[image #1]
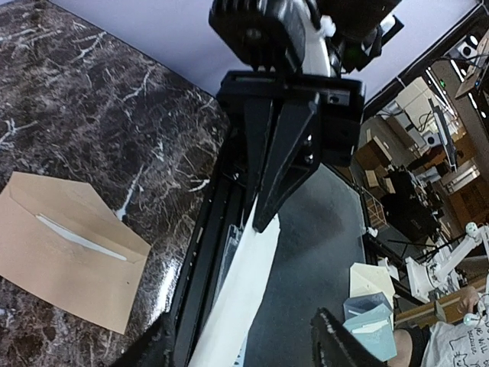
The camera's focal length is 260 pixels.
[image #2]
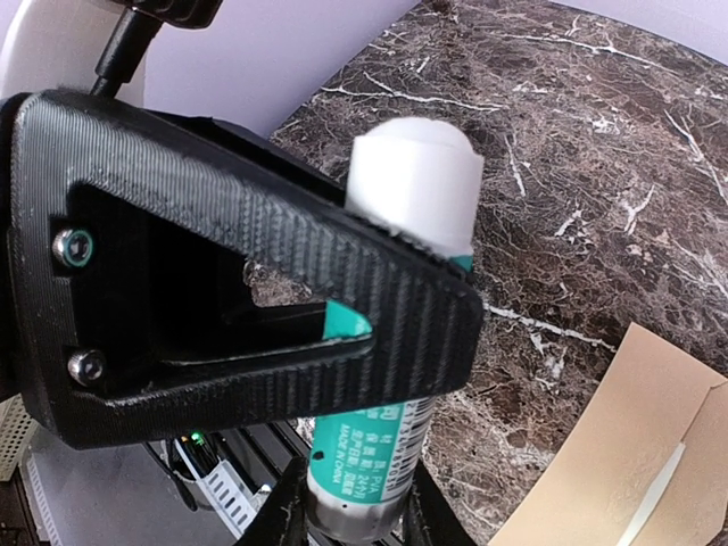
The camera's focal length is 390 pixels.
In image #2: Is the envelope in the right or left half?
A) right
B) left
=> A
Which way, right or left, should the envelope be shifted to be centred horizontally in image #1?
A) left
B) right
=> B
